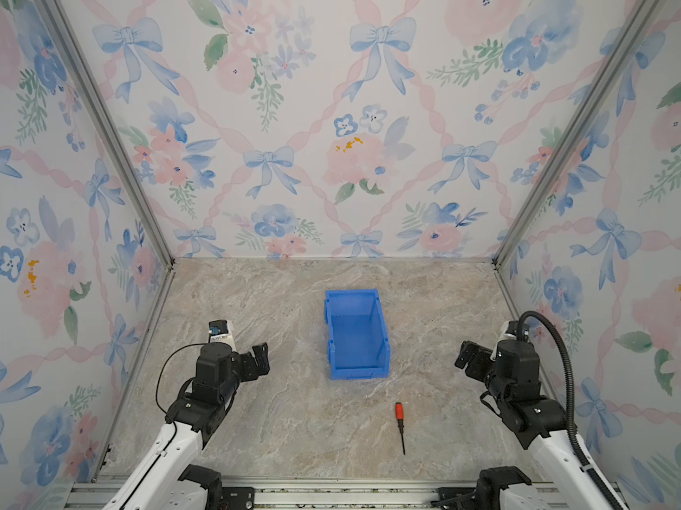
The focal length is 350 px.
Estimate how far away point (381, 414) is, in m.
0.887
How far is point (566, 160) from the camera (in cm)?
92.7
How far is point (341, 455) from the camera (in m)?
0.827
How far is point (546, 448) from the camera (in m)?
0.513
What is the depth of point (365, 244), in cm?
121.9
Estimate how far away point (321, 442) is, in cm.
84.5
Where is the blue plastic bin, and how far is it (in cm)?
(357, 338), 104.7 cm
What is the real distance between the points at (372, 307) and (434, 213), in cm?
38.0
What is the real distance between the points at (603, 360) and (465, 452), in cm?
39.2
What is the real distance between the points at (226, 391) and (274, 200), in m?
0.633
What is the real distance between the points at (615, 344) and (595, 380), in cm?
11.3
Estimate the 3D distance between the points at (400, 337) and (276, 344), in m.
0.368
